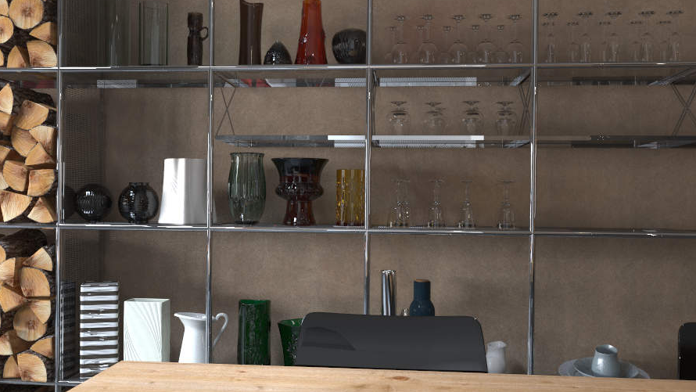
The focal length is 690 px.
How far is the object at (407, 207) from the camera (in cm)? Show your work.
Endpoints: (406, 180), (410, 227)
Actual span ≈ 18.1 cm
Span in pixels = √((410 − 406)² + (227 − 180)²) = 47 px
Depth = focal length × actual span ÷ span in pixels = 690 × 18.1 ÷ 47 = 265.7 cm
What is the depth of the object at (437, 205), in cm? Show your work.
Endpoints: (437, 180), (437, 228)
Actual span ≈ 18.3 cm
Span in pixels = 228 − 180 = 48 px
Depth = focal length × actual span ÷ span in pixels = 690 × 18.3 ÷ 48 = 263.1 cm
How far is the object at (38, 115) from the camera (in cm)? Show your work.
Endpoints: (13, 120), (57, 120)
Actual span ≈ 16.9 cm
Span in pixels = 57 − 13 = 44 px
Depth = focal length × actual span ÷ span in pixels = 690 × 16.9 ÷ 44 = 265.0 cm
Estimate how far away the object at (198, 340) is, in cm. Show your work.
Endpoints: (175, 316), (227, 316)
Actual span ≈ 19.9 cm
Span in pixels = 227 − 175 = 52 px
Depth = focal length × actual span ÷ span in pixels = 690 × 19.9 ÷ 52 = 264.1 cm
